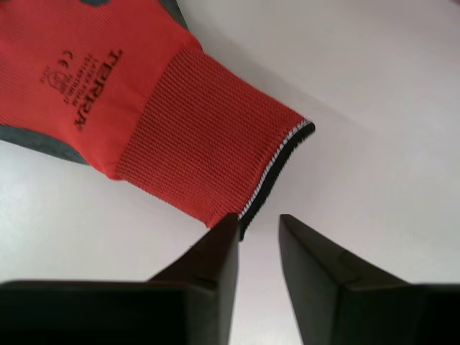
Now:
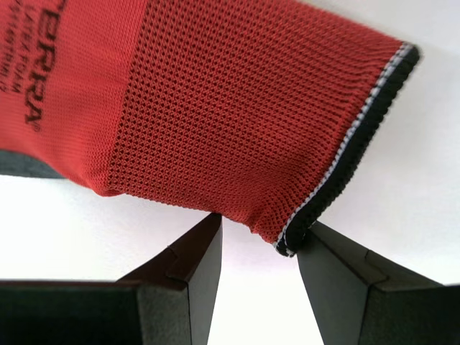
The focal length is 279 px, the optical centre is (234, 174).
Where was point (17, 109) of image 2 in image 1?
[71, 115]
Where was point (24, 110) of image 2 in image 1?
[75, 116]
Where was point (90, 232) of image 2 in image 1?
[100, 208]
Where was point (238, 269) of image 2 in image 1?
hidden
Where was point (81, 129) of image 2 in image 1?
[109, 133]
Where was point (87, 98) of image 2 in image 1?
[116, 115]
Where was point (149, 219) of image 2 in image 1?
[143, 204]
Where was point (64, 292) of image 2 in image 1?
on the gripper
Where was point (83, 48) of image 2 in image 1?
[119, 85]
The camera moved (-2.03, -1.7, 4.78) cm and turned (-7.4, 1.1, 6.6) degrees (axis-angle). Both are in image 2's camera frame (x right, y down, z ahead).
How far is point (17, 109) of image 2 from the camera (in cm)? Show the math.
Same point in image 1: (71, 115)
Lens distortion: small
Corrected for the turn = (71, 115) rotated by (7.4, -1.1, -6.6) degrees = (50, 96)
Parallax in x = 50 - 17 = 33 px
Pixels from centre = 50 - 234 = -184 px
Depth = (focal length * move right - pixels from centre * move ahead) / parallax = (279 * (-2.03) - (-184) * 4.78) / 33 = (-566.37 - (-879.52)) / 33 = 313.15 / 33 = 9.5 cm
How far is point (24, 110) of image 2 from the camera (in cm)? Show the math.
Same point in image 1: (75, 116)
Lens distortion: small
Corrected for the turn = (75, 116) rotated by (7.4, -1.1, -6.6) degrees = (55, 96)
Parallax in x = 55 - 24 = 31 px
Pixels from centre = 55 - 234 = -179 px
Depth = (focal length * move right - pixels from centre * move ahead) / parallax = (279 * (-2.03) - (-179) * 4.78) / 31 = (-566.37 - (-855.62)) / 31 = 289.25 / 31 = 9.3 cm
